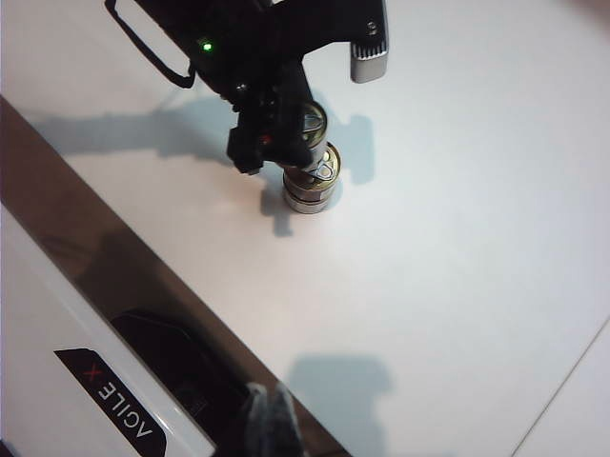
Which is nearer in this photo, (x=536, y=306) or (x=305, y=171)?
(x=305, y=171)

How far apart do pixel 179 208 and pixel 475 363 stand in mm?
336

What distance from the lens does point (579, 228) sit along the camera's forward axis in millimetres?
474

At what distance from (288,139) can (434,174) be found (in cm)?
24.7

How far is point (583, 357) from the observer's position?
434 millimetres

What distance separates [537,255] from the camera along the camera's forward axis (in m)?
0.46

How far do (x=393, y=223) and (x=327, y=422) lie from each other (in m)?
0.21

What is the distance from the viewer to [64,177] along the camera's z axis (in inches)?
18.72

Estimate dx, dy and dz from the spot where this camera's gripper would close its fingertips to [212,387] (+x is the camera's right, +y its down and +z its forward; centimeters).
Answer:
(-21.9, 33.6, 91.3)

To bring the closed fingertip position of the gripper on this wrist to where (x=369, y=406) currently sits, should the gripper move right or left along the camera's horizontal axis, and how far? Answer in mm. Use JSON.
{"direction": "right", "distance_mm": 64}

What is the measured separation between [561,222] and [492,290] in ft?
0.38

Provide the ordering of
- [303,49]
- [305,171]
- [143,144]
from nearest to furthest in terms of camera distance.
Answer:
[303,49], [305,171], [143,144]

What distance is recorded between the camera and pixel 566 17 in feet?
1.83

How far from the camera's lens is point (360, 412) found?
40.6 centimetres

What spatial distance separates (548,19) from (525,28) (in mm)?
36

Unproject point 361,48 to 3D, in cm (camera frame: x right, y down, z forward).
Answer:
(3.0, -10.6, 25.7)

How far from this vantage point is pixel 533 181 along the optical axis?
487 millimetres

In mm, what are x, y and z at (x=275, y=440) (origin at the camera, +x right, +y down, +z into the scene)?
(-6, 39, 80)

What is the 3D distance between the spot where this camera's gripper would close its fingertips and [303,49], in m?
0.22

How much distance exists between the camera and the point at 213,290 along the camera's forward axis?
0.43 metres

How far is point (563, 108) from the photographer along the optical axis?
51.8 cm

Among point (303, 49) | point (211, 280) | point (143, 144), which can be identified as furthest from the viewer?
point (143, 144)

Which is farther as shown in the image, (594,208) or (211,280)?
(594,208)

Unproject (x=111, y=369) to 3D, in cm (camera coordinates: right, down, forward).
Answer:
(-18.6, 13.3, 40.5)

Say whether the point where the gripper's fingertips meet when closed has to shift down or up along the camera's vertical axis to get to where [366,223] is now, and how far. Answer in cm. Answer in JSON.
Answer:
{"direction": "up", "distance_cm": 4.1}

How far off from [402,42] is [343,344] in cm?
36.5
